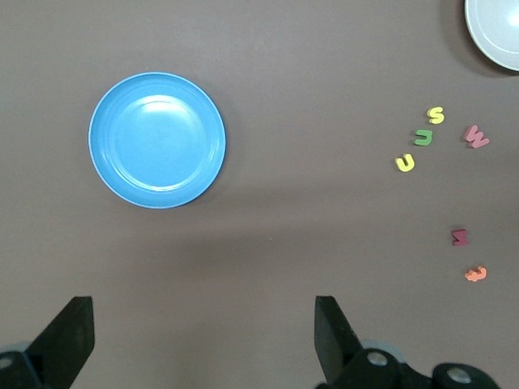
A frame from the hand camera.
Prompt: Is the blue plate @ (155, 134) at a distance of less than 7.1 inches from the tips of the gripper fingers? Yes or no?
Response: no

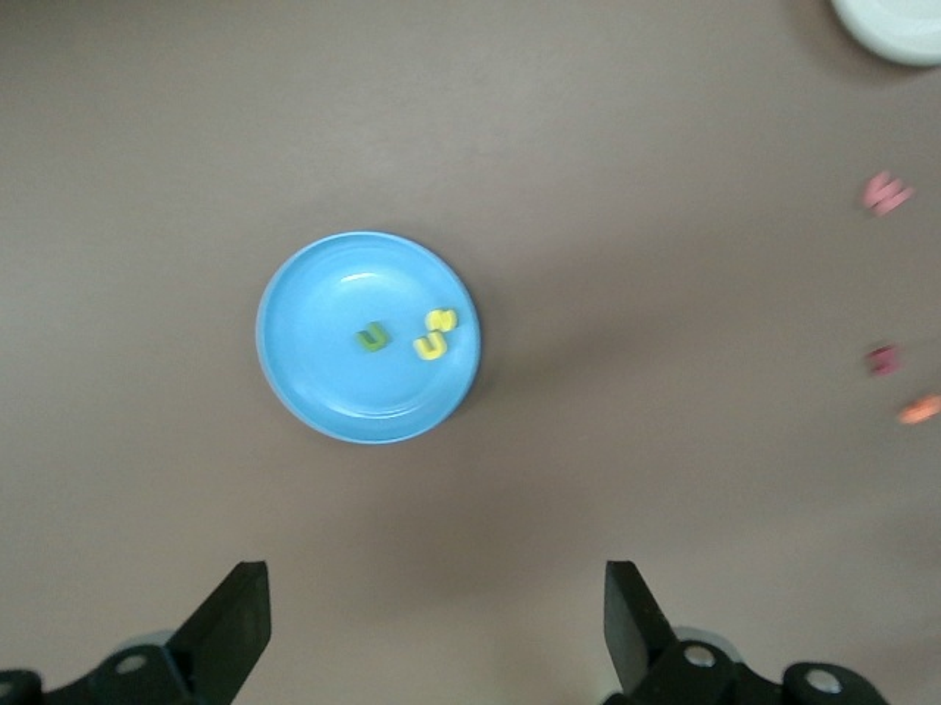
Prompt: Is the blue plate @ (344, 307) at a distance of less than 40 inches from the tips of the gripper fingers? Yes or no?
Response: yes

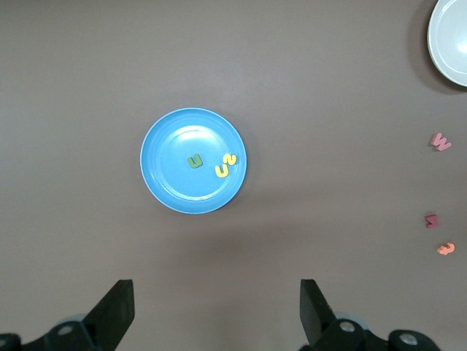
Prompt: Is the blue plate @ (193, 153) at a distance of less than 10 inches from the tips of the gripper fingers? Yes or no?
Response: no

